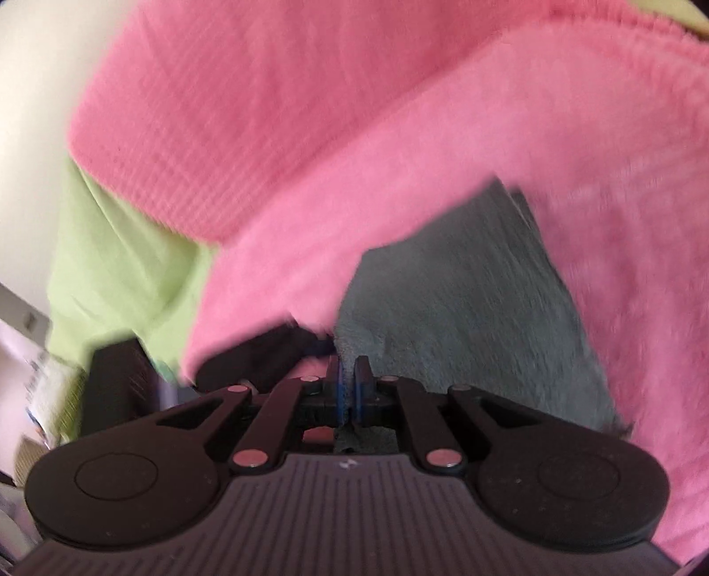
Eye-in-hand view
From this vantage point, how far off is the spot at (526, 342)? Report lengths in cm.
About 11 centimetres.
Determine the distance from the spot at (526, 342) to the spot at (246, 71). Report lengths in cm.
About 42 centimetres apart.
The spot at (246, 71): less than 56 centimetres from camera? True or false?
True.
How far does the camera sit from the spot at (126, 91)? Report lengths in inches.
14 inches.
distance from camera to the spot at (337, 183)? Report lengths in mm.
385 millimetres or so.
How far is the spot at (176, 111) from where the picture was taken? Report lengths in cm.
I'd say 38 centimetres.
